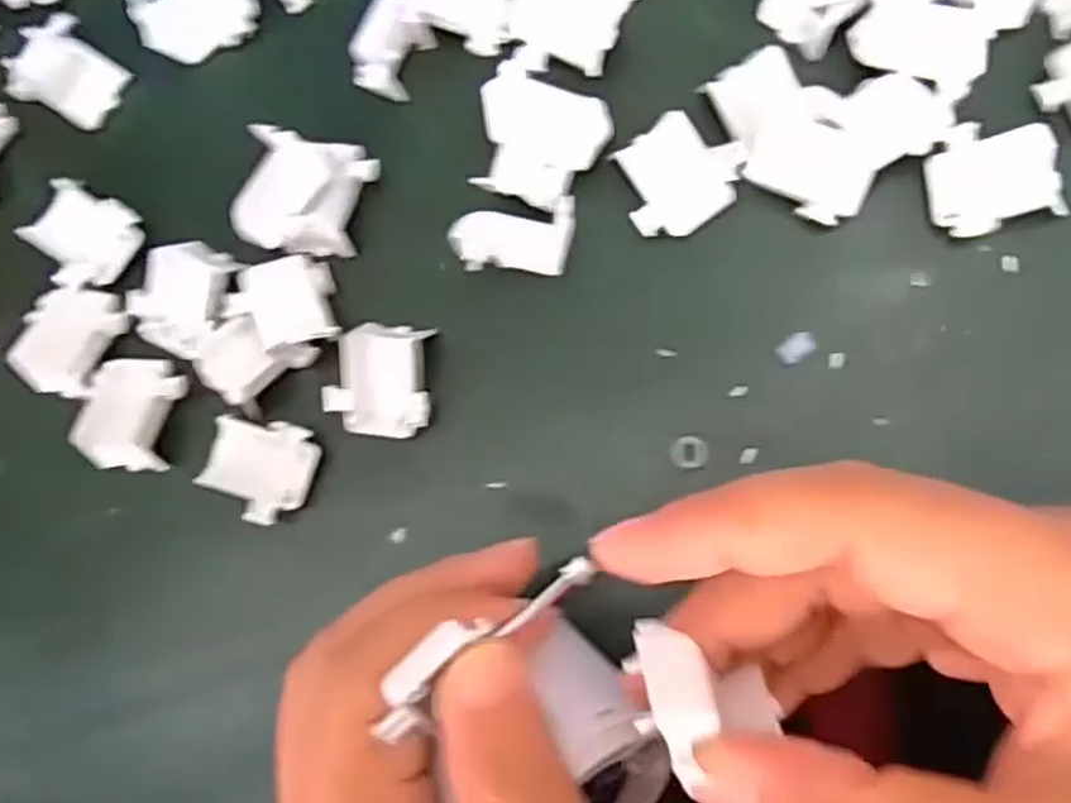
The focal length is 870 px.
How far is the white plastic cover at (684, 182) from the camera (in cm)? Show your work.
Edges: (632, 224), (736, 147)
Physical size ~ 3.6 cm
Size in the image = sqrt((736 - 632)**2 + (224 - 147)**2) = 129 px
Distance from the camera = focal length * physical size / size in the image = 870 * 3.6 / 129 = 24.3 cm
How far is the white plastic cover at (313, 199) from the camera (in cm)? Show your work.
Edges: (250, 132), (378, 162)
Physical size ~ 4.0 cm
Size in the image = sqrt((378 - 250)**2 + (162 - 132)**2) = 131 px
Distance from the camera = focal length * physical size / size in the image = 870 * 4.0 / 131 = 26.6 cm
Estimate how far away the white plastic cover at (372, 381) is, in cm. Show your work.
Edges: (378, 324), (379, 438)
Physical size ~ 3.4 cm
Size in the image = sqrt((379 - 378)**2 + (438 - 324)**2) = 114 px
Distance from the camera = focal length * physical size / size in the image = 870 * 3.4 / 114 = 25.9 cm
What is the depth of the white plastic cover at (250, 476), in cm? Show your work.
Edges: (210, 448), (312, 487)
Physical size ~ 3.2 cm
Size in the image = sqrt((312 - 210)**2 + (487 - 448)**2) = 109 px
Distance from the camera = focal length * physical size / size in the image = 870 * 3.2 / 109 = 25.5 cm
